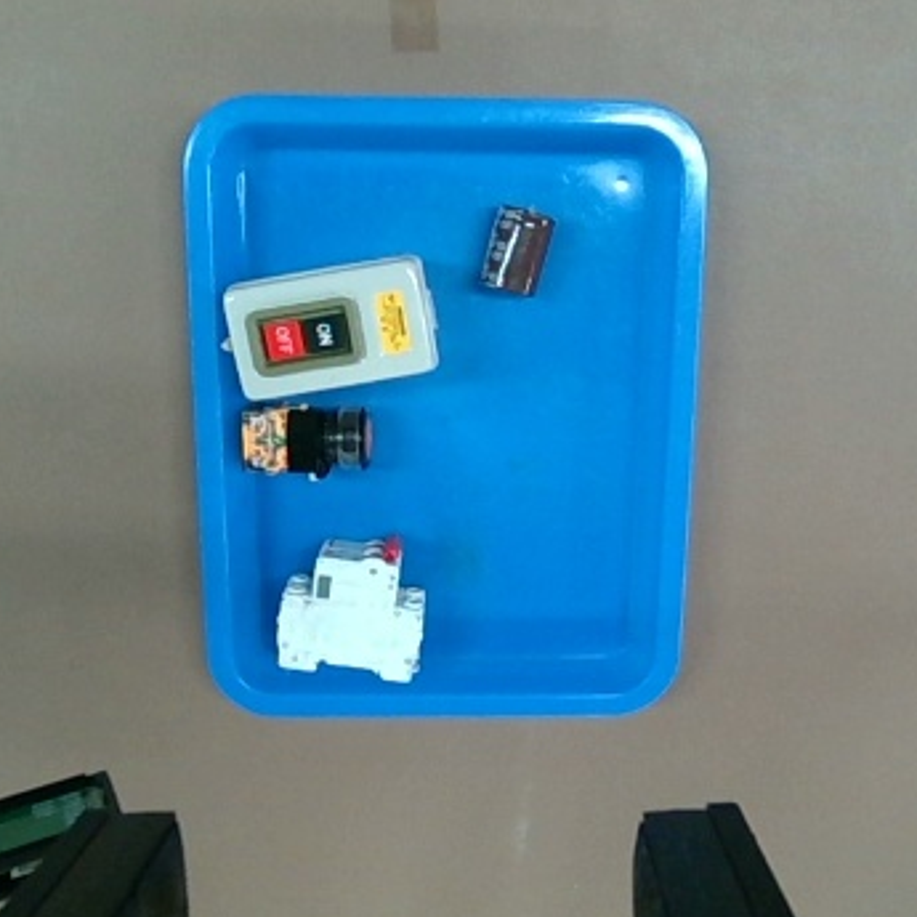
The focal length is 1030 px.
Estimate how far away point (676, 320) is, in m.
0.537
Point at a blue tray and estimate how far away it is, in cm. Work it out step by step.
Position in the image: (530, 474)
Opposite edges: (445, 99), (445, 713)
Size in the image = 713 − 99 = 614 px
Real size ≈ 33.0 cm
Distance from the camera = focal length × real size / size in the image = 1030 × 33.0 / 614 = 55.4 cm
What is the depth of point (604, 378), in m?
0.570
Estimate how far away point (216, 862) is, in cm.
63.5
